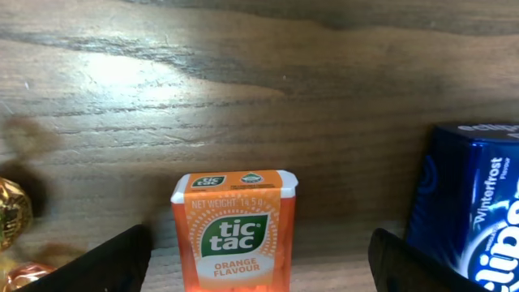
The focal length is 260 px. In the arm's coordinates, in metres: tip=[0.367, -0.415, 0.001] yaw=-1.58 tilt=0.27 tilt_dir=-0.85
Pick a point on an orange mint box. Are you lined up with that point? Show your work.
Orange mint box: at (236, 236)
Spot straight below the gripper: (254, 244)
Gap right in the picture: about -0.007 m
Gap up in the picture: about 0.012 m
Picture right, in the arm's axes = (cos(yaw), sin(yaw)) = (cos(-1.58), sin(-1.58)) = (-0.009, -1.000)
Picture up, in the arm's axes = (-sin(yaw), cos(yaw)) = (1.000, -0.009)
Move = gap right * picture right + gap up * picture up = -0.007 * (-0.009, -1.000) + 0.012 * (1.000, -0.009) = (0.012, 0.007) m
Target = tip + move = (0.367, -0.415) + (0.012, 0.007) = (0.379, -0.408) m
Length of the move = sqrt(0.012^2 + 0.007^2) = 0.014 m
Lined up (within 0.02 m)? 0.014 < 0.02, so yes
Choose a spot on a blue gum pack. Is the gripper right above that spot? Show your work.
Blue gum pack: at (478, 212)
Spot straight below the gripper: (254, 244)
Gap right in the picture: about 0.066 m
Gap up in the picture: about 0.021 m
Picture right, in the arm's axes = (cos(yaw), sin(yaw)) = (cos(-1.58), sin(-1.58)) = (-0.009, -1.000)
Picture up, in the arm's axes = (-sin(yaw), cos(yaw)) = (1.000, -0.009)
Move = gap right * picture right + gap up * picture up = 0.066 * (-0.009, -1.000) + 0.021 * (1.000, -0.009) = (0.020, -0.066) m
Target = tip + move = (0.367, -0.415) + (0.020, -0.066) = (0.387, -0.481) m
Length of the move = sqrt(0.020^2 + (-0.066)^2) = 0.069 m
Lined up (within 0.02 m)? 0.069 >= 0.02, so no
